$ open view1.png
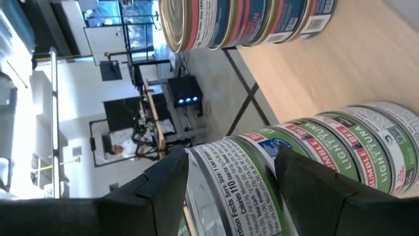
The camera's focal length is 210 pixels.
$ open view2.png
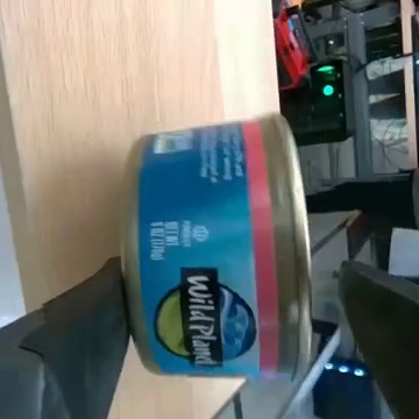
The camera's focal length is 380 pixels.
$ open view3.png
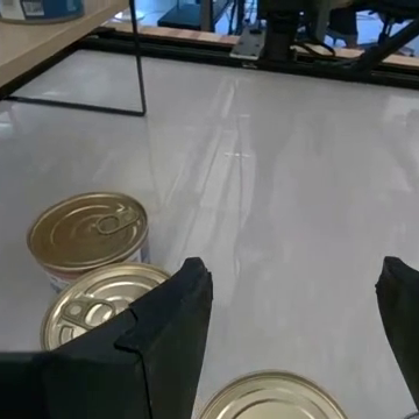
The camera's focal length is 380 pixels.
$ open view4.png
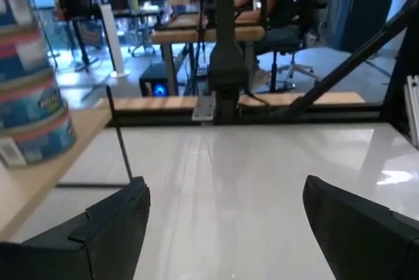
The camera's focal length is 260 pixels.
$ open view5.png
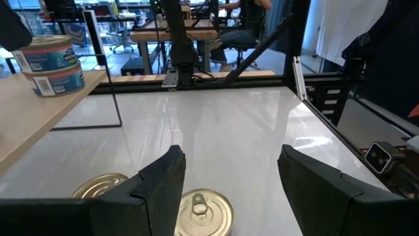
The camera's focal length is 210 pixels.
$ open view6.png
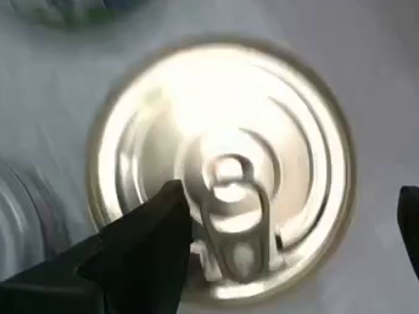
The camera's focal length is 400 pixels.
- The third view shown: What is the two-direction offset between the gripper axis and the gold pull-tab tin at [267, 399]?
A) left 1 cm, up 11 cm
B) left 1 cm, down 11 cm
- B)
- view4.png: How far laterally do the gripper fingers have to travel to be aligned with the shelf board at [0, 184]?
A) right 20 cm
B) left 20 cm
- B)
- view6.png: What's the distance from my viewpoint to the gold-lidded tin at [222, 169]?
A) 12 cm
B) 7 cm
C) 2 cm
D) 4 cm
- A)
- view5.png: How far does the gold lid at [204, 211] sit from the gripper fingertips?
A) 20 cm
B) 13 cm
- A)
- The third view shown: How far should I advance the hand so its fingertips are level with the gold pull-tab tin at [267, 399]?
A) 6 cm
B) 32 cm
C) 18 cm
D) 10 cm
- A)
